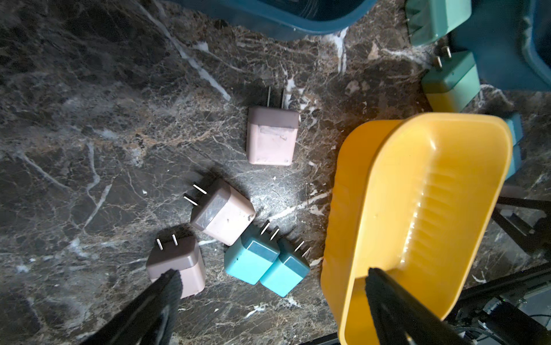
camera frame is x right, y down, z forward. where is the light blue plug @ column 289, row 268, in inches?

(0.7, 3.9, 8.0)

